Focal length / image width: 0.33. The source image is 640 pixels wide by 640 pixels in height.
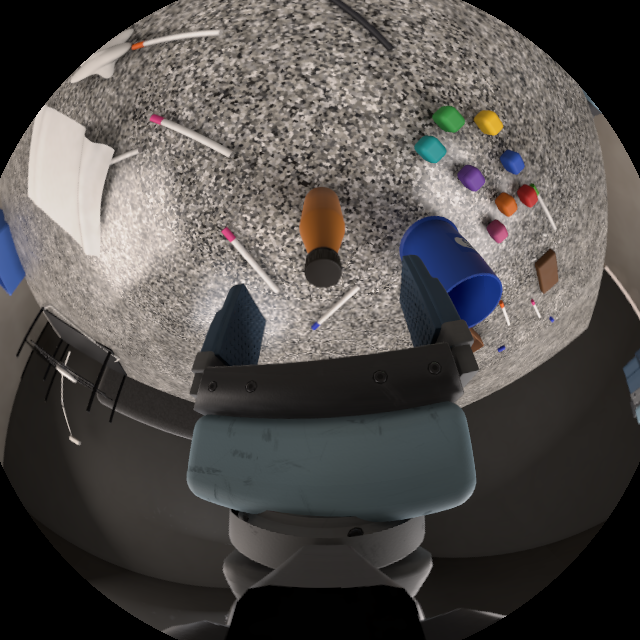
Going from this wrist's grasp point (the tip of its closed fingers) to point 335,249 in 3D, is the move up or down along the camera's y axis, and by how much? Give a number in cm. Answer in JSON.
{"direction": "up", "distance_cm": 3.5}

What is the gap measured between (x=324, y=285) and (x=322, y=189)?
145mm

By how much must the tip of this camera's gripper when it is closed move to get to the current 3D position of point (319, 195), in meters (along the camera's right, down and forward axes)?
(-0.004, -0.115, 0.068)

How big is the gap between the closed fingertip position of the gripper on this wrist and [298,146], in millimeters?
195

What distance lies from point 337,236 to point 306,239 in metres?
0.03

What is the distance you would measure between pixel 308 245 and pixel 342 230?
0.04 m

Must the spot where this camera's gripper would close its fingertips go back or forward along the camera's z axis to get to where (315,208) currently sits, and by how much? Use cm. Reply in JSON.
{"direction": "forward", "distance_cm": 4.2}

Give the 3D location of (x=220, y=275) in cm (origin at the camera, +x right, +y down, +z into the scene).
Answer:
(-17.3, -7.7, 33.4)

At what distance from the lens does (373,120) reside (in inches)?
6.20

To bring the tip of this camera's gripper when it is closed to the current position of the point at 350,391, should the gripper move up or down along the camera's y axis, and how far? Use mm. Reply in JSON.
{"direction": "down", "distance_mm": 39}

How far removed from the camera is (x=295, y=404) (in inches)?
2.40

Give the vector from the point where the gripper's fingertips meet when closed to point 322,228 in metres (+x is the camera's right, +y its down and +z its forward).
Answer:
(-0.001, -0.055, 0.027)

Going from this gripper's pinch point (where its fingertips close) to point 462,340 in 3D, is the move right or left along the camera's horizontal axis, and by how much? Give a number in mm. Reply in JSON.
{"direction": "right", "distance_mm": 50}

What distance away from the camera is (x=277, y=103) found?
0.14m

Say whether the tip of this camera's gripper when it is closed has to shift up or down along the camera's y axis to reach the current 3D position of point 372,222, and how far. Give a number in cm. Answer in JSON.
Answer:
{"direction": "up", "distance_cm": 11.8}

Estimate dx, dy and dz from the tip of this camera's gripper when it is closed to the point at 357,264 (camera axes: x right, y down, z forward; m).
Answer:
(0.056, -0.070, 0.192)

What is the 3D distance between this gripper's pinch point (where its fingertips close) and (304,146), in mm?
194

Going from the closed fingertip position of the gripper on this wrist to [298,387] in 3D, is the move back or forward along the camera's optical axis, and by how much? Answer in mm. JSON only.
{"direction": "back", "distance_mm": 65}

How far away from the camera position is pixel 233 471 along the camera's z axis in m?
0.05

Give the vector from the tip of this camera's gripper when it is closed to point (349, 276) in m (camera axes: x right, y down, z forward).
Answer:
(0.045, -0.054, 0.211)
